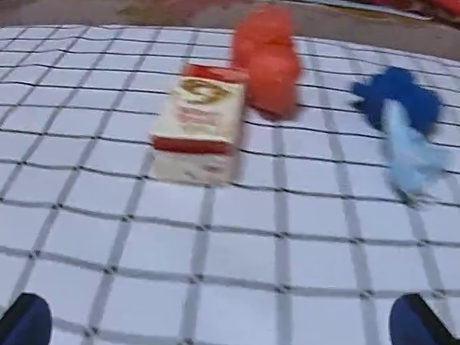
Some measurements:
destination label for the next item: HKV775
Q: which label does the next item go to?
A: HKV775
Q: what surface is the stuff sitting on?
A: It's a white cloth with a dark grid pattern.
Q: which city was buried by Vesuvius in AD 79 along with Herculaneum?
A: Pompeii
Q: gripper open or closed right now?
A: It's open, with the two fingertips far apart at the bottom corners.
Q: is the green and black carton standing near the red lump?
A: The carton near the red lump is red and white, not green and black.
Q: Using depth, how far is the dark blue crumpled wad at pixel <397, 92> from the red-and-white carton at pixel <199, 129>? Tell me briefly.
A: I get 16.3cm.
